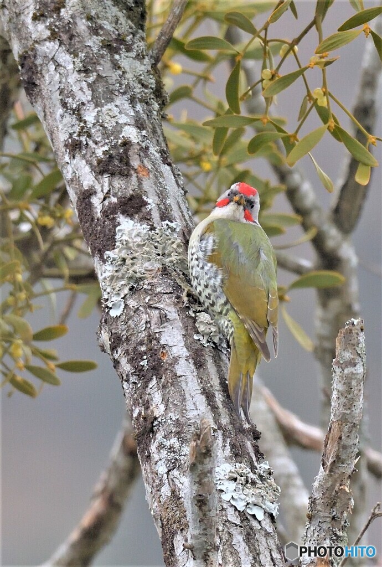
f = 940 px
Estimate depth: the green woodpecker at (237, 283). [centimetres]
103.0cm
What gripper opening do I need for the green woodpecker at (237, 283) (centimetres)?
9.0cm
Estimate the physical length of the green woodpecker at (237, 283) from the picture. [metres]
0.260m
